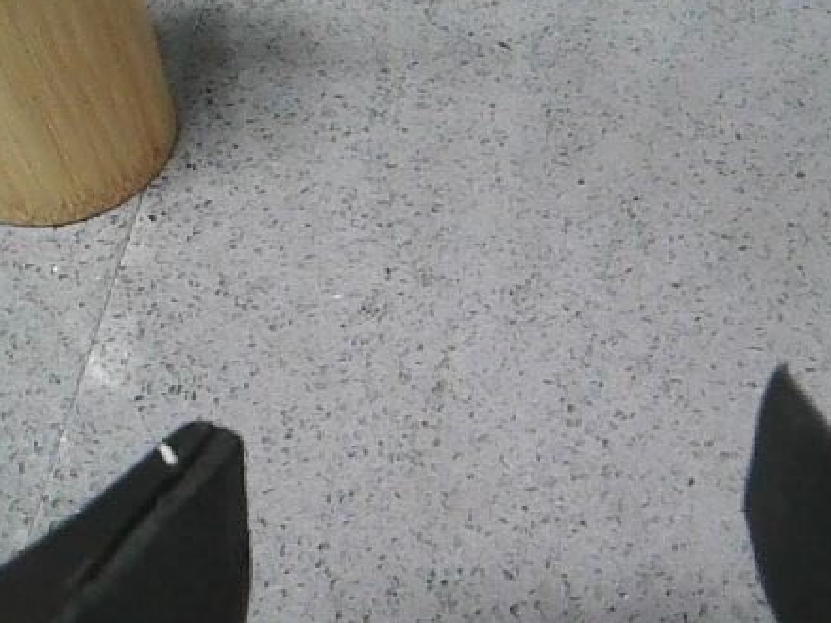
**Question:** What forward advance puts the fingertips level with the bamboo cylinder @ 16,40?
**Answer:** Something like 6.1 in.

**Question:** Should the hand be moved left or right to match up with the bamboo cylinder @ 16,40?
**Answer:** Left.

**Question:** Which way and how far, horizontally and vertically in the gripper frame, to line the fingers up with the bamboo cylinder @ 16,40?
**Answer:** It's 5.0 in to the left and 1.2 in up.

